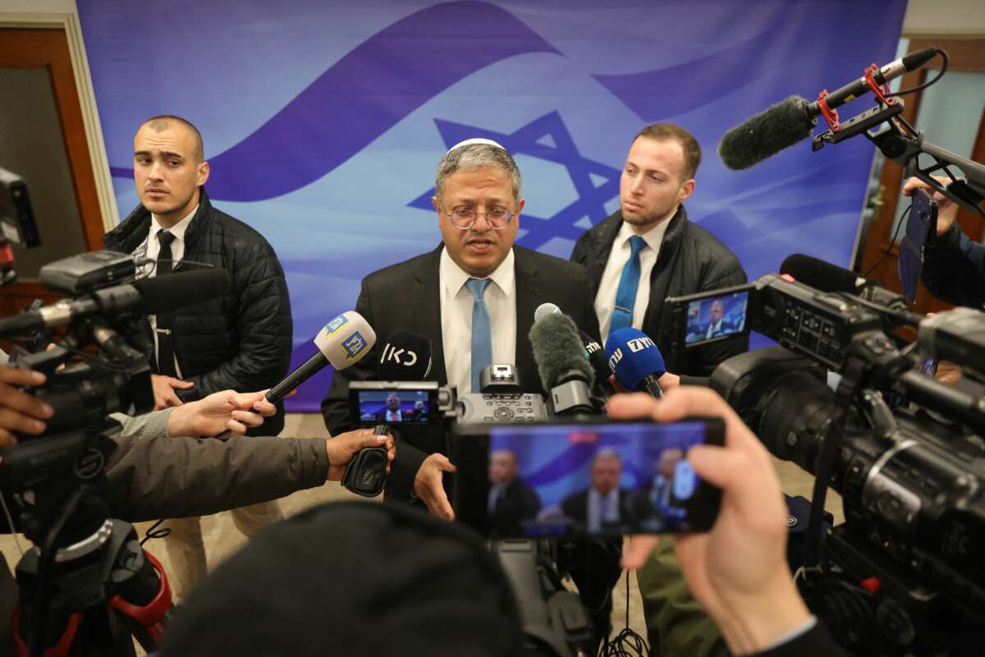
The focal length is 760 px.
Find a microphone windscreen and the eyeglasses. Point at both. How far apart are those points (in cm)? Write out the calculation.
Microphone windscreen: pixel (181, 289), depth ≈ 105.2 cm
Eyeglasses: pixel (472, 217), depth ≈ 146.1 cm
Difference in the image plane ≈ 42.3 cm
Depth difference = 146.1 - 105.2 = 40.9 cm
Distance = √(difference in the image plane² + depth difference²) = √(42.3² + 40.9²) = 58.8 cm
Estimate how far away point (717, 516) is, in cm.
76.4
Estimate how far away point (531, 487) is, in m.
0.766
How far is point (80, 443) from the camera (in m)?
0.940
